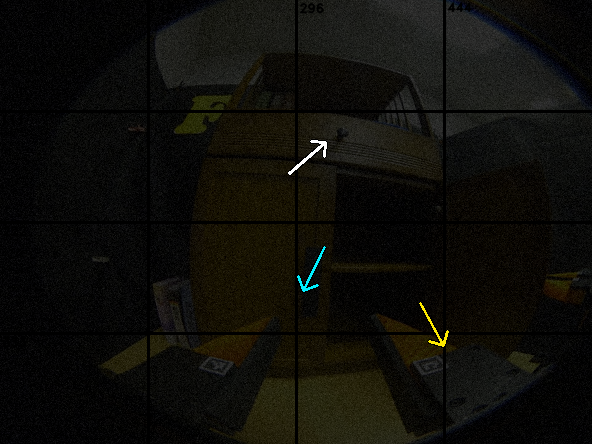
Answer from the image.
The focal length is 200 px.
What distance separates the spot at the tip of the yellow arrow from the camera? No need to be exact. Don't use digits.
Three inches
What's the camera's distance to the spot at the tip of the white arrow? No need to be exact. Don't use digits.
Fifteen inches
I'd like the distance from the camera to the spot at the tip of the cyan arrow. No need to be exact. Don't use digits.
Thirteen inches
